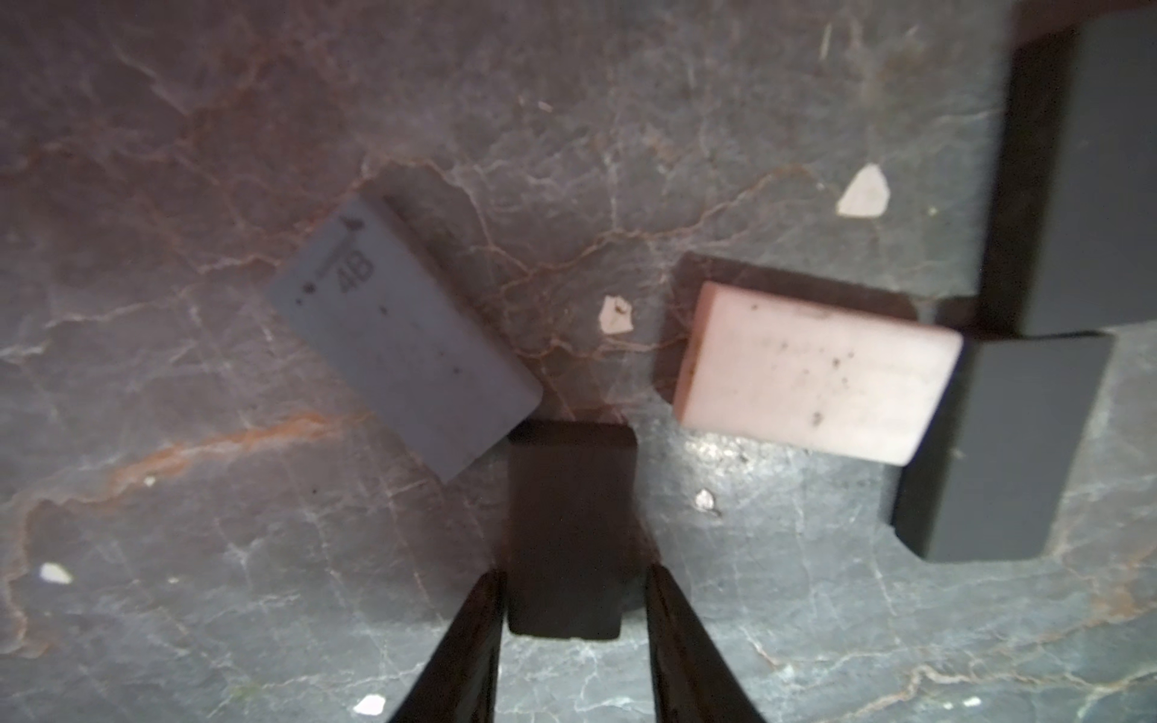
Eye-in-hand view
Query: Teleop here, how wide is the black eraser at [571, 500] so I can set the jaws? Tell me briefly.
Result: Probably around 2.4 cm.
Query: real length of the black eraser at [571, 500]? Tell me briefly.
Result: Maybe 4.5 cm.
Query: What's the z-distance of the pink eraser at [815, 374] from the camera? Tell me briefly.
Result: 7.1 cm or so.
